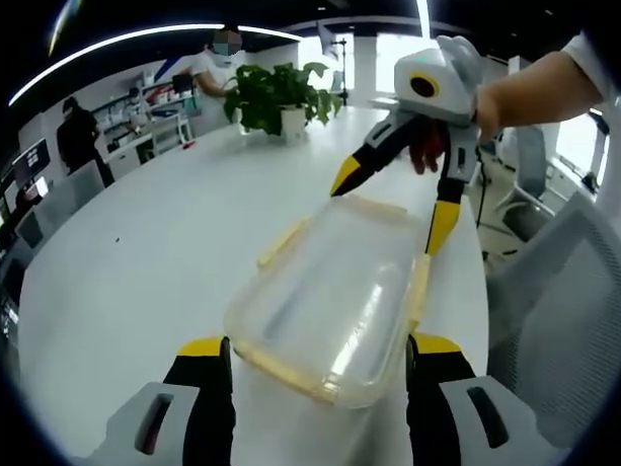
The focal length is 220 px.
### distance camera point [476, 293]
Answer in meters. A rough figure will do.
0.19

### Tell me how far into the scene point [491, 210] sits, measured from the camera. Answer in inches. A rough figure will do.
64

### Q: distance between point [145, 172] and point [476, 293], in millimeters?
969

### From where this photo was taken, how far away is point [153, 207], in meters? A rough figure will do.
0.38

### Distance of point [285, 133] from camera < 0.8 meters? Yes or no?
Yes

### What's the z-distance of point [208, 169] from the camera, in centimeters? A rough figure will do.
51

